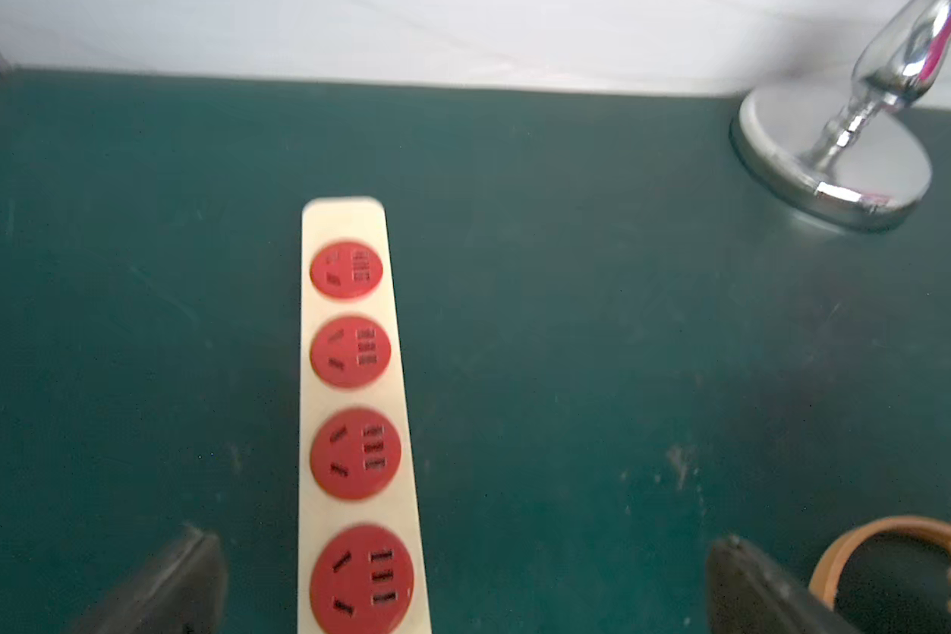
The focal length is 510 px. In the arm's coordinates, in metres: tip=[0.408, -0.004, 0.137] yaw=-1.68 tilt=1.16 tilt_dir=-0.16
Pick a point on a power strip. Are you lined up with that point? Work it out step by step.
Power strip: pixel (363, 620)
Where the gripper would land, going straight down: (431, 633)
Error right in the picture ≈ -0.023 m
Error up in the picture ≈ 0.004 m
Picture right, in the arm's axes = (cos(yaw), sin(yaw)) = (cos(-1.68), sin(-1.68)) = (-0.109, -0.994)
Picture up, in the arm's axes = (-sin(yaw), cos(yaw)) = (0.994, -0.109)
Move = error right · picture right + error up · picture up = -0.023 · (-0.109, -0.994) + 0.004 · (0.994, -0.109) = (0.006, 0.022) m
New position = tip + move = (0.408, -0.004) + (0.006, 0.022) = (0.414, 0.018) m
Length of the move = √(0.006² + 0.022²) = 0.023 m
Lined up (within 0.02 m)? 0.023 ≥ 0.02, so no
